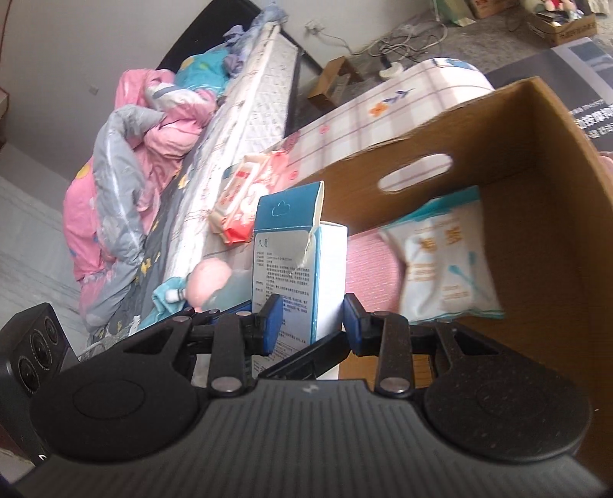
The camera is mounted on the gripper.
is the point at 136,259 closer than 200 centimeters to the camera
yes
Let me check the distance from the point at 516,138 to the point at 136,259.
1113 millimeters
